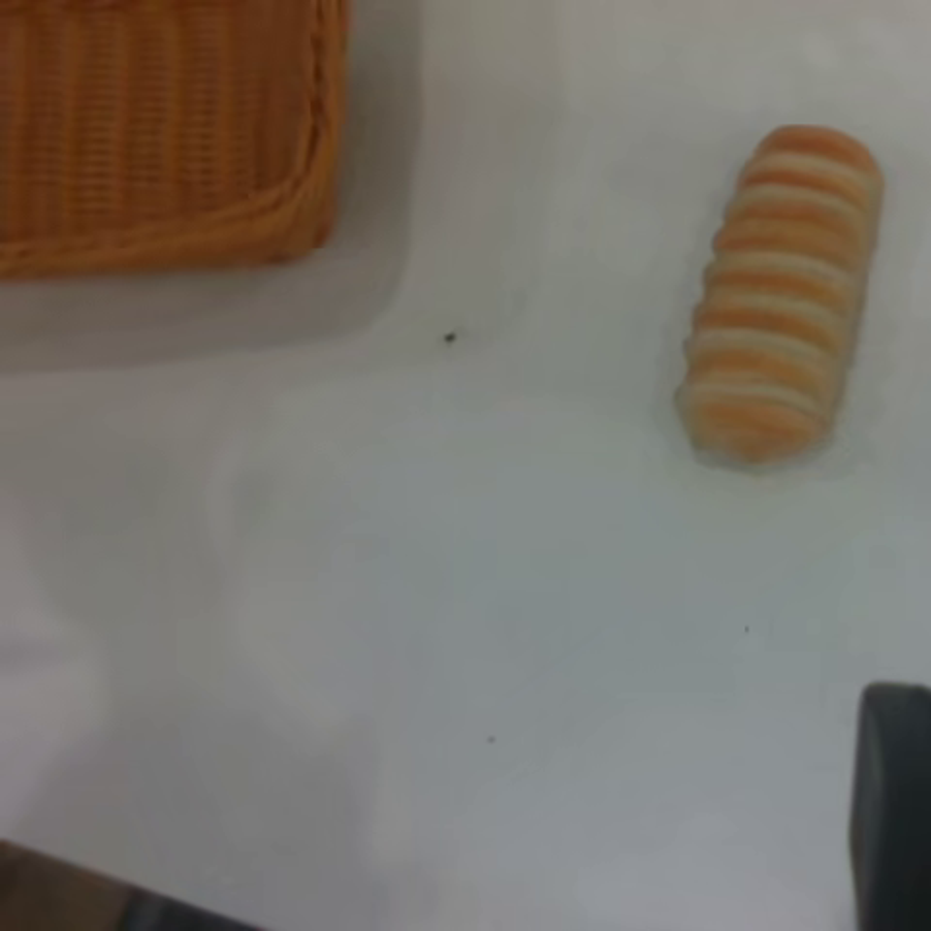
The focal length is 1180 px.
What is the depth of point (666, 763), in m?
0.431
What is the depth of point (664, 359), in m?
0.493
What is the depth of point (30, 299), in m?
0.540
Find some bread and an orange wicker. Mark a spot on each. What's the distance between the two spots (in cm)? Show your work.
Bread: at (769, 348), depth: about 44.4 cm
Orange wicker: at (169, 127), depth: about 53.2 cm
Offset across the image: about 27.8 cm
Depth offset = 53.2 - 44.4 = 8.8 cm
Distance = sqrt(offset across the image^2 + depth offset^2) = sqrt(27.8^2 + 8.8^2) = 29.2 cm
